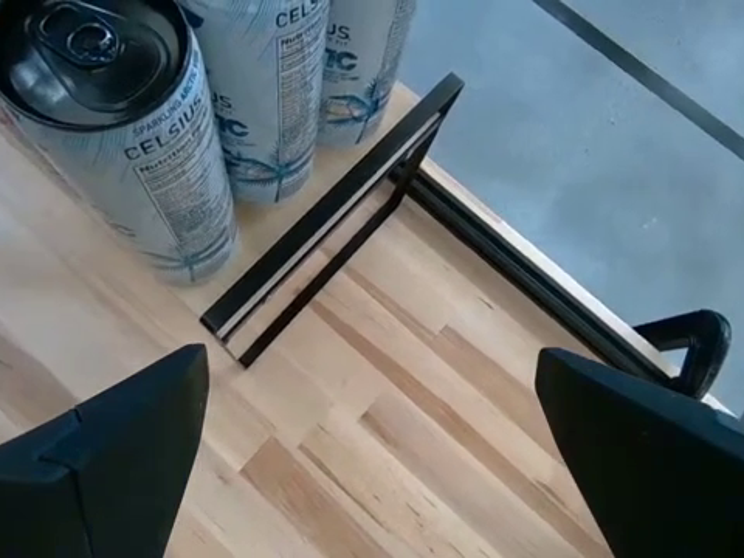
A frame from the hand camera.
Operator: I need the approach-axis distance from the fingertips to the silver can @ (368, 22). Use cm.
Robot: Estimated 13.5 centimeters.
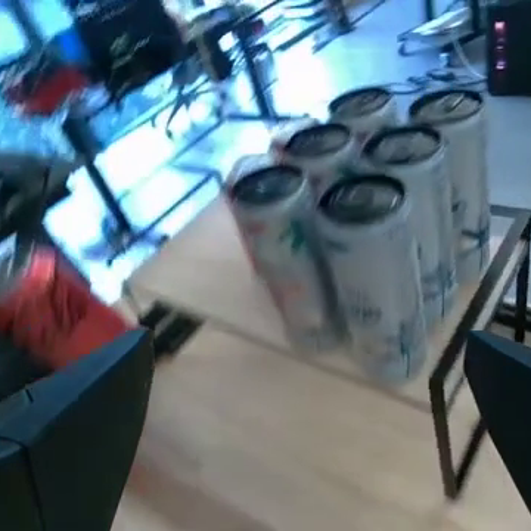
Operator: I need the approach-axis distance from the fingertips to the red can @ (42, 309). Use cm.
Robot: Estimated 20.7 centimeters.
